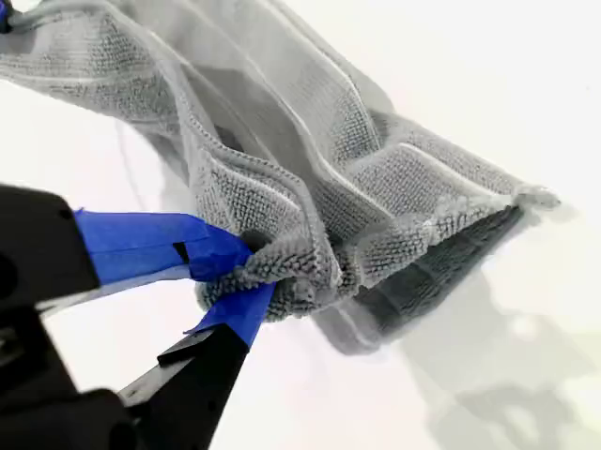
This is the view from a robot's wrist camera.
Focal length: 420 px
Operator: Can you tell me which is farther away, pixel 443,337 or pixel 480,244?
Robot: Pixel 443,337
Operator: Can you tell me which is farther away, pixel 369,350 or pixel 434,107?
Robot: Pixel 369,350
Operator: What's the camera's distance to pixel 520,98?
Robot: Roughly 6.1 in
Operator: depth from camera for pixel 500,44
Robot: Roughly 6.1 in
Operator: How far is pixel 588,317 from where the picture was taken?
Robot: Roughly 6.2 in
